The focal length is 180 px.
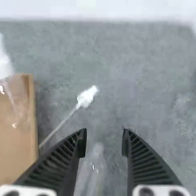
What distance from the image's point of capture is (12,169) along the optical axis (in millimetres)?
248

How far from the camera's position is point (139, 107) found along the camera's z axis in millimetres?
323

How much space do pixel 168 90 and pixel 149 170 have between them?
0.968ft

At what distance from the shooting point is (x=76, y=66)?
36.4cm

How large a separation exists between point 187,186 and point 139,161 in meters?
0.221

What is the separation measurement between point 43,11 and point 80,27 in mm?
88

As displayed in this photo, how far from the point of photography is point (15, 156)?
257 mm

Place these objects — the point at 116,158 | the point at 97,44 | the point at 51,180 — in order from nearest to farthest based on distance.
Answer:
1. the point at 51,180
2. the point at 116,158
3. the point at 97,44

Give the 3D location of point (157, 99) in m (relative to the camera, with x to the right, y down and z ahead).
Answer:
(0.111, 0.003, 0.338)

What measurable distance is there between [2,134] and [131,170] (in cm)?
23.9

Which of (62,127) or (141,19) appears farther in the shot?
(141,19)

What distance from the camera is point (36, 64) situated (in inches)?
14.19

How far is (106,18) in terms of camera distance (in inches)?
18.48

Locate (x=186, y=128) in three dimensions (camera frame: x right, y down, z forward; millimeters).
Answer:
(153, 52, 313)

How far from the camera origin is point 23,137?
273mm

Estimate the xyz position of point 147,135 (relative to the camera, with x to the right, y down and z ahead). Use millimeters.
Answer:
(80, 60, 297)

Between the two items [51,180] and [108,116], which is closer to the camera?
[51,180]

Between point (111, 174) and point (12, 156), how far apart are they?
0.452 feet

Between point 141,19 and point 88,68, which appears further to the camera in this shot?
point 141,19

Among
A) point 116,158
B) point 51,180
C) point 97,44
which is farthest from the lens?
point 97,44

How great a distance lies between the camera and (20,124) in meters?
0.282

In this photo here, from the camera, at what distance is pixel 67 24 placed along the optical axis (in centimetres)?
44.0

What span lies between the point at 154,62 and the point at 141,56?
3.1 centimetres
